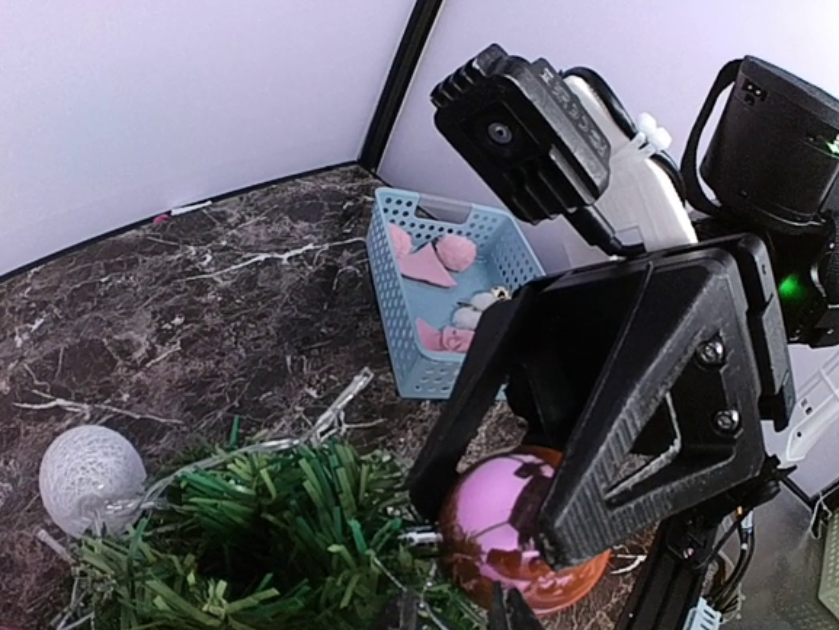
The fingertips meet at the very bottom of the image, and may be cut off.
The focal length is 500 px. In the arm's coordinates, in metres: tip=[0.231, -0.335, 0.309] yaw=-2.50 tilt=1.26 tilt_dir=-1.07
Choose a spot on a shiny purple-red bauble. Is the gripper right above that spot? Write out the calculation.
Shiny purple-red bauble: at (489, 514)
Spot straight below the gripper: below the image
Offset right in the image ~ 0.011 m
Offset up in the image ~ 0.027 m
Image right, in the arm's axes = (cos(yaw), sin(yaw)) = (cos(-2.50), sin(-2.50)) = (-0.801, -0.598)
Image up, in the arm's axes = (-sin(yaw), cos(yaw)) = (0.598, -0.801)
Move = offset right * image right + offset up * image up = 0.011 * (-0.801, -0.598) + 0.027 * (0.598, -0.801) = (0.007, -0.028) m
Target = tip + move = (0.231, -0.335) + (0.007, -0.028) = (0.238, -0.363) m
Distance to move = sqrt(0.007**2 + (-0.028)**2) = 0.029 m
Lined up (within 0.02 m)? 0.029 >= 0.02, so no
